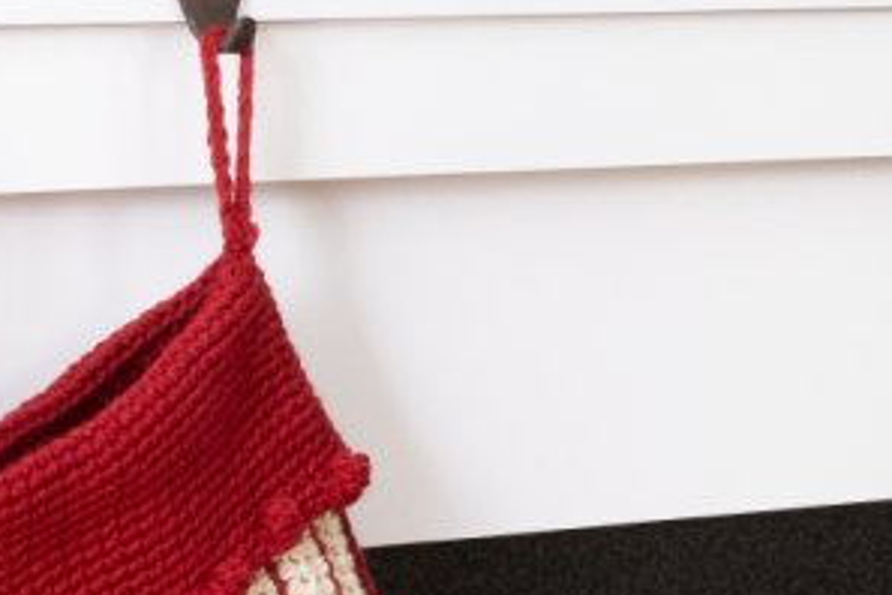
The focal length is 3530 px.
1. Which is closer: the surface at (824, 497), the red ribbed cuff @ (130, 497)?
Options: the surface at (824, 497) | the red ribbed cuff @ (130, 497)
the red ribbed cuff @ (130, 497)
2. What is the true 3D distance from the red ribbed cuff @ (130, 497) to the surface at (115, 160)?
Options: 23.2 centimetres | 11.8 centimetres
11.8 centimetres
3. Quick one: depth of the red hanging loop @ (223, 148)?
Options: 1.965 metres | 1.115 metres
1.115 metres
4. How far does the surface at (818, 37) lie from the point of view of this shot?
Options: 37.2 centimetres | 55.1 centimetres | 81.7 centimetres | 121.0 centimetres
121.0 centimetres
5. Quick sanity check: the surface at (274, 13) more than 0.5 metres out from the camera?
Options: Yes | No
Yes
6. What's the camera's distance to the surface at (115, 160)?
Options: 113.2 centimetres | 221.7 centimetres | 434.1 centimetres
113.2 centimetres
